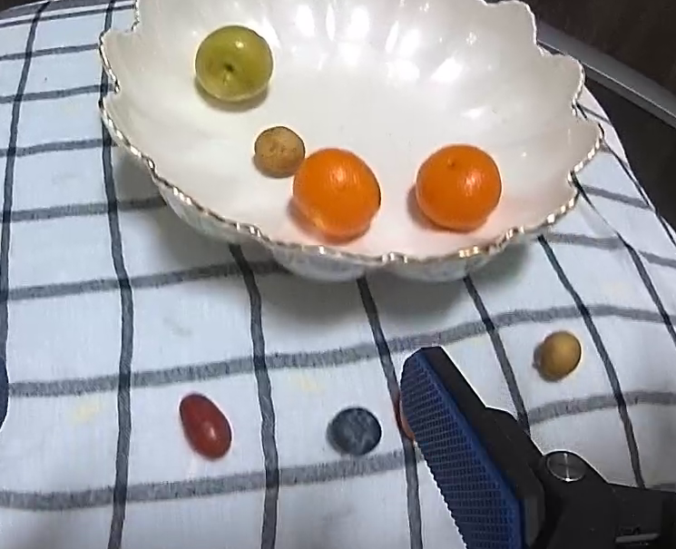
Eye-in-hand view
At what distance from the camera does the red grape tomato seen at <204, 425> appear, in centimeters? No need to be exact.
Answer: 22 centimeters.
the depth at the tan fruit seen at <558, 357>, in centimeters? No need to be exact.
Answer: 26 centimeters.
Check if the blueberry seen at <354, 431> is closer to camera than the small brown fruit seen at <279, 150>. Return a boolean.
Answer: True
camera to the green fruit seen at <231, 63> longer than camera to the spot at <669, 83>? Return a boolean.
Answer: False
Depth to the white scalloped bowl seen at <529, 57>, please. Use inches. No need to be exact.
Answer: 13 inches.
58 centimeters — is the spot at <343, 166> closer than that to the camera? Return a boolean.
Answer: True
